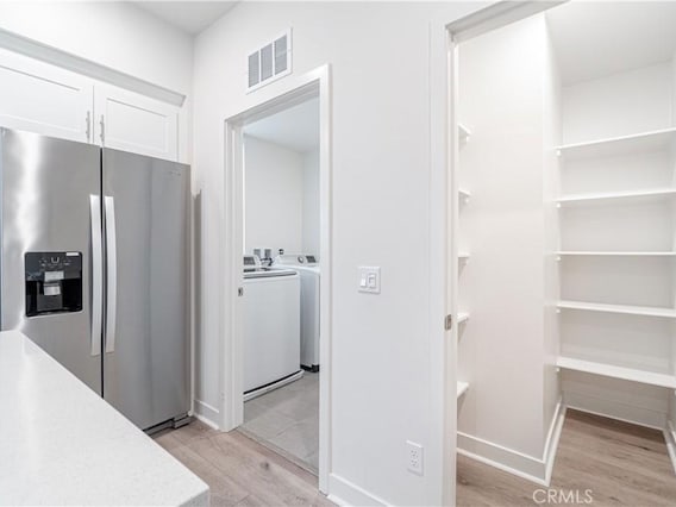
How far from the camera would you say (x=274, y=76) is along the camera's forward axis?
204cm

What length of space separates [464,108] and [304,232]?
3.34 metres

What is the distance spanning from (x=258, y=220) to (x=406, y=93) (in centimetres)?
336

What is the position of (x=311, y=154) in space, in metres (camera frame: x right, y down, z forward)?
(-0.38, -1.46, 5.06)

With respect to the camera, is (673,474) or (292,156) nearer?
(673,474)

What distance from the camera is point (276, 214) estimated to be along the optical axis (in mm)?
4784

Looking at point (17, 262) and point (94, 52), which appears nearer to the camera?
point (17, 262)

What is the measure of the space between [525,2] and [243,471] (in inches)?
101

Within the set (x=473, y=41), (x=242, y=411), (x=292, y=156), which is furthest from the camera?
(x=292, y=156)

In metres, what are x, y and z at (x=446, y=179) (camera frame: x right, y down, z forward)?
(0.45, -0.30, 1.37)

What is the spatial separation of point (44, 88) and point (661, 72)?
13.5 ft

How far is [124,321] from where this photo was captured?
2.17 meters

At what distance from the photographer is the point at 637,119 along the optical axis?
2.48m

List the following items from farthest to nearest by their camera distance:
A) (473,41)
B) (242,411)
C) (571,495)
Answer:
(242,411) → (473,41) → (571,495)

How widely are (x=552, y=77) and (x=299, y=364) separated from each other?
10.4 feet

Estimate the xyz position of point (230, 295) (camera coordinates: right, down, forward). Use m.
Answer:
(-0.74, 0.29, 2.38)

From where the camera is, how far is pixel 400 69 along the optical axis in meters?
1.49

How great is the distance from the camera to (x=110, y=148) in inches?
88.2

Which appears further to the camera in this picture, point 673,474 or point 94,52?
point 94,52

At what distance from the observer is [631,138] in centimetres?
220

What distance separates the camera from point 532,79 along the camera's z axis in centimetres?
186

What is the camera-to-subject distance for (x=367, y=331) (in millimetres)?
1623

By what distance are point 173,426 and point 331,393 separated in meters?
1.41
